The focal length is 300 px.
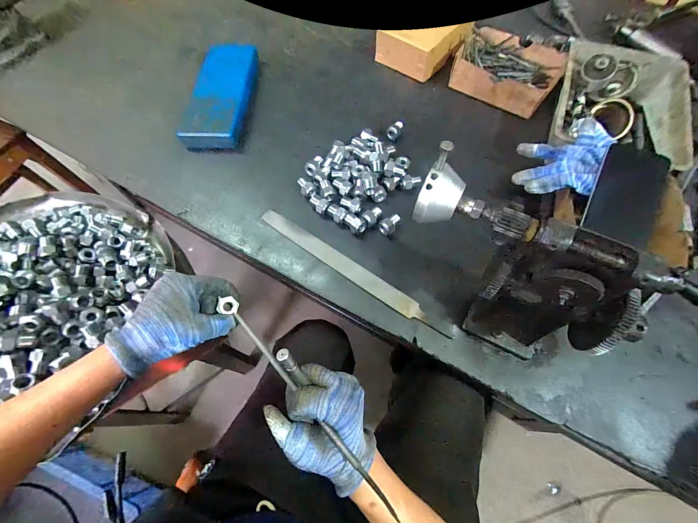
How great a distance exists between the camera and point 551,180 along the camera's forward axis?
16.19 inches

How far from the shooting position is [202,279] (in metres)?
0.329

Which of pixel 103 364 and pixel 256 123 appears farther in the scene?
pixel 256 123

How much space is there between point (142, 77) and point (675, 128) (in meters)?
0.860

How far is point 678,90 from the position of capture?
0.458 metres

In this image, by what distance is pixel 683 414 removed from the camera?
33.4 cm

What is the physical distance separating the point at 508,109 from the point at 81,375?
2.220 ft

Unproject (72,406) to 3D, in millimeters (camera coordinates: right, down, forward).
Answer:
(-233, 123, 257)

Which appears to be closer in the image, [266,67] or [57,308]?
[57,308]

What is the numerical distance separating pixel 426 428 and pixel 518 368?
14.1 cm

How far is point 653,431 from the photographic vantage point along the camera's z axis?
1.076ft

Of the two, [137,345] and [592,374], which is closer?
[137,345]

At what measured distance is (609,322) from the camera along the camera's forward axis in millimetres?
253

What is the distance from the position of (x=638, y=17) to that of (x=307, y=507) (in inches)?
41.18

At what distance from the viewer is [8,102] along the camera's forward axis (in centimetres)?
58.2

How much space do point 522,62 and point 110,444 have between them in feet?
4.428

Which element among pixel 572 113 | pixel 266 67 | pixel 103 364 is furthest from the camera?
pixel 266 67

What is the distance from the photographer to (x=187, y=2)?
0.722 meters

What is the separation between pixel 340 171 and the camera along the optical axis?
458 mm

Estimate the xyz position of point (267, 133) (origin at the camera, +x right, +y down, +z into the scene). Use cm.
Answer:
(-13.6, -21.3, 50.7)

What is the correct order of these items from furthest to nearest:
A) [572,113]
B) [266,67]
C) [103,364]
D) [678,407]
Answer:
[266,67], [572,113], [678,407], [103,364]

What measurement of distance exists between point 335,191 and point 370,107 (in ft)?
0.714

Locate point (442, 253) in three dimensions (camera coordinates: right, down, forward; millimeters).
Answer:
(123, -11, 402)
